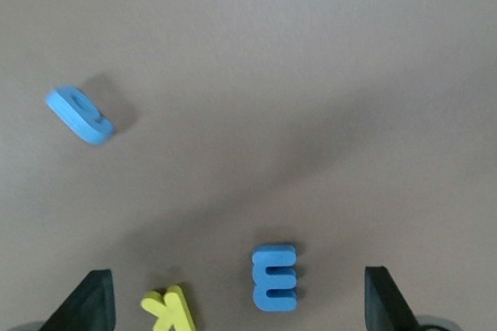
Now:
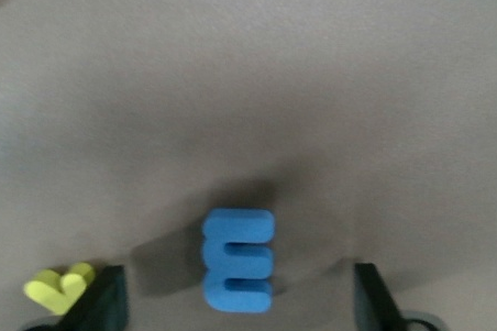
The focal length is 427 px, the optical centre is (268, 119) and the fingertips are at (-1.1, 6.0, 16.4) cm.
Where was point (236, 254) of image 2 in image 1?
[273, 274]
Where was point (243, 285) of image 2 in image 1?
[278, 293]
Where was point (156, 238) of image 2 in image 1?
[222, 266]
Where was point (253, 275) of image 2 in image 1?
[284, 287]
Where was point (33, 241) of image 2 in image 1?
[144, 273]
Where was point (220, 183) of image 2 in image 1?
[261, 229]
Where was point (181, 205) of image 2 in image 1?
[237, 245]
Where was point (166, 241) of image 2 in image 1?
[228, 268]
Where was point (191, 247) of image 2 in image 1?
[245, 271]
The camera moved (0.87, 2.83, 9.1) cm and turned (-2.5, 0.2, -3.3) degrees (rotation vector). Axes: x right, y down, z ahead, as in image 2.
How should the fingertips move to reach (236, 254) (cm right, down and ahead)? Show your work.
Same point in image 1: (273, 274)
Lens distortion: small
Corrected for the turn = (273, 274) rotated by (2.5, -0.2, 3.3) degrees = (263, 253)
Shift in x = 263 - 236 = 27 px
Pixels from centre = 263 - 268 = -5 px
Depth = (focal length * move right - pixels from centre * move ahead) / shift = (427 * 0.87 - (-5) * 9.1) / 27 = (371.49 - (-45.5)) / 27 = 416.99 / 27 = 15.4 cm
Right of the camera = (x - centre x) * depth / focal length = (236 - 268) * 15.4 / 427 = -1.2 cm
Down from the camera = (y - centre y) * depth / focal length = (254 - 119) * 15.4 / 427 = 4.9 cm
From the fingertips = (right, down, depth) - fingertips = (-1.2, 4.9, 15.4) - (-1.1, 6.0, 16.4) = (-0.1, -1.1, -1.0) cm
Would the fingertips close on that exact spot? maybe
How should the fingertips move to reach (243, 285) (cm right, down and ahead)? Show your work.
Same point in image 1: (278, 293)
Lens distortion: small
Corrected for the turn = (278, 293) rotated by (2.5, -0.2, 3.3) degrees = (267, 272)
Shift in x = 267 - 243 = 24 px
Pixels from centre = 267 - 268 = -1 px
Depth = (focal length * move right - pixels from centre * move ahead) / shift = (427 * 0.87 - (-1) * 9.1) / 24 = (371.49 - (-9.1)) / 24 = 380.59 / 24 = 15.9 cm
Right of the camera = (x - centre x) * depth / focal length = (243 - 268) * 15.9 / 427 = -0.9 cm
Down from the camera = (y - centre y) * depth / focal length = (285 - 119) * 15.9 / 427 = 6.2 cm
From the fingertips = (right, down, depth) - fingertips = (-0.9, 6.2, 15.9) - (-1.1, 6.0, 16.4) = (0.2, 0.2, -0.5) cm
Would the fingertips close on that exact spot? yes
